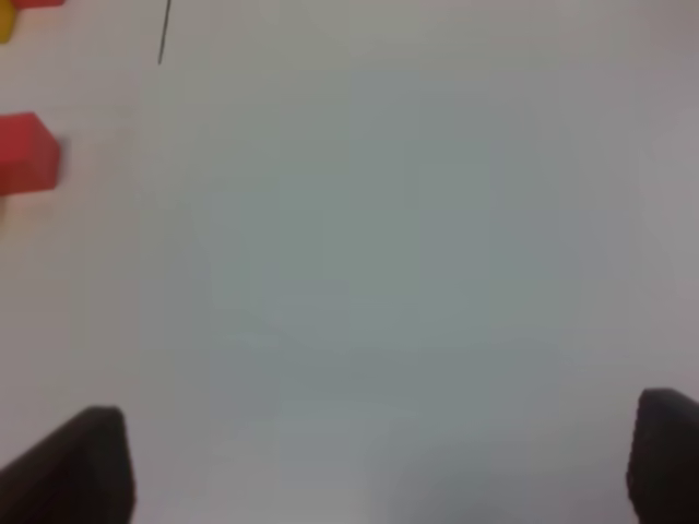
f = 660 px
Q1. How far does the surface at (265,239) sit from the surface at (604,462), in metres?
A1. 0.243 m

Q2. the surface at (258,25) vs the surface at (522,229), which is further away
A2. the surface at (258,25)

Q3. What depth would a depth sensor at the camera report for the surface at (265,239), in metres?
A3. 0.442 m

Q4. Is the surface at (191,414) further away from the camera than the surface at (638,111)? True or false?
A4. false

Q5. Say how far the surface at (522,229) is from the surface at (638,111). (Unit: metres)
A5. 0.125 m

Q6. Depth to the surface at (300,23), please. (Unit: metres)
A6. 0.536 m

Q7. Tell me how far into the scene the surface at (604,462) sits, measured from the camera. (Unit: metres)
A7. 0.351 m

